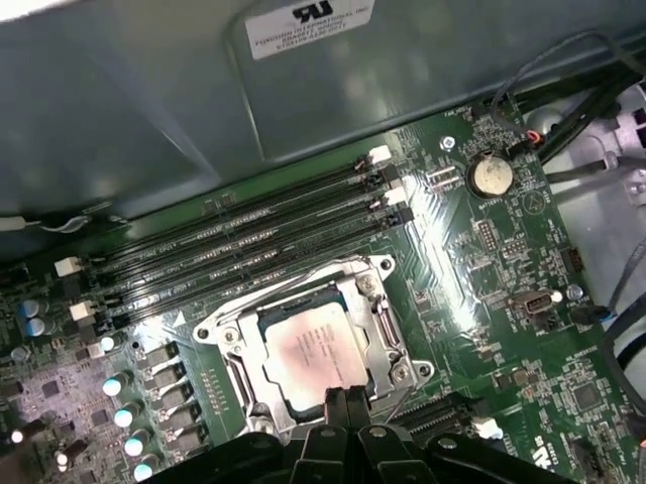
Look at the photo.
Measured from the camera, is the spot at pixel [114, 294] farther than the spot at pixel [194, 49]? Yep.
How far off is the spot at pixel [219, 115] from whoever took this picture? Approx. 4.9 inches.
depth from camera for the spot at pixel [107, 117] Approx. 4.0 inches.
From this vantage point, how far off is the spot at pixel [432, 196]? Approx. 8.1 inches.
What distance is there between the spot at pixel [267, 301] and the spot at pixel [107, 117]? Approx. 4.5 inches.
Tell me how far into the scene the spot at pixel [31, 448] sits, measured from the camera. Approx. 7.3 inches.
